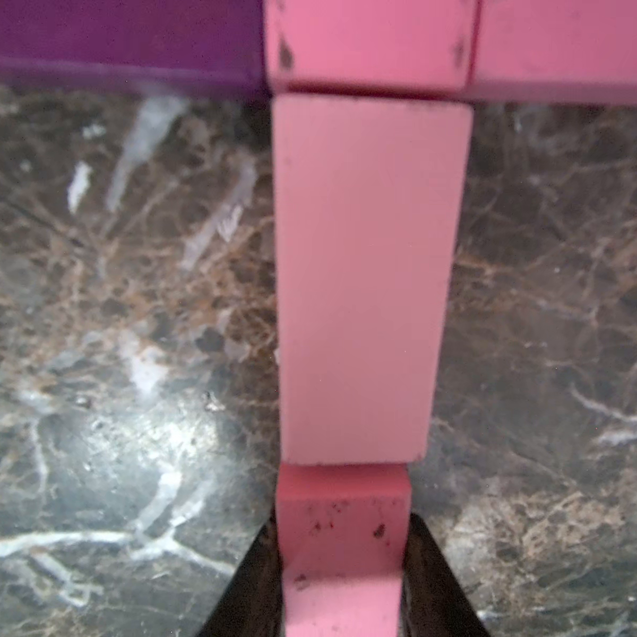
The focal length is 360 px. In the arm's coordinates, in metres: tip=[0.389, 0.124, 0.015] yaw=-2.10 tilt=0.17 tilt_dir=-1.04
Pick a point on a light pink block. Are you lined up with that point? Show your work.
Light pink block: pixel (373, 45)
Where the gripper would land: (341, 531)
Error right in the picture ≈ 0.003 m
Error up in the picture ≈ 0.097 m
Picture right, in the arm's axes = (cos(yaw), sin(yaw)) = (cos(-2.10), sin(-2.10)) = (-0.505, -0.863)
Picture up, in the arm's axes = (-sin(yaw), cos(yaw)) = (0.863, -0.505)
Move = error right * picture right + error up * picture up = 0.003 * (-0.505, -0.863) + 0.097 * (0.863, -0.505) = (0.082, -0.052) m
Target = tip + move = (0.389, 0.124) + (0.082, -0.052) = (0.471, 0.072) m
Length of the move = sqrt(0.082^2 + (-0.052)^2) = 0.097 m
Lined up (within 0.02 m)? 0.097 >= 0.02, so no
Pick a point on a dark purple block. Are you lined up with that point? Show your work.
Dark purple block: pixel (140, 45)
Where the gripper would land: (341, 531)
Error right in the picture ≈ -0.029 m
Error up in the picture ≈ 0.097 m
Picture right, in the arm's axes = (cos(yaw), sin(yaw)) = (cos(-2.10), sin(-2.10)) = (-0.505, -0.863)
Picture up, in the arm's axes = (-sin(yaw), cos(yaw)) = (0.863, -0.505)
Move = error right * picture right + error up * picture up = -0.029 * (-0.505, -0.863) + 0.097 * (0.863, -0.505) = (0.098, -0.024) m
Target = tip + move = (0.389, 0.124) + (0.098, -0.024) = (0.487, 0.100) m
Length of the move = sqrt(0.098^2 + (-0.024)^2) = 0.101 m
Lined up (within 0.02 m)? 0.101 >= 0.02, so no
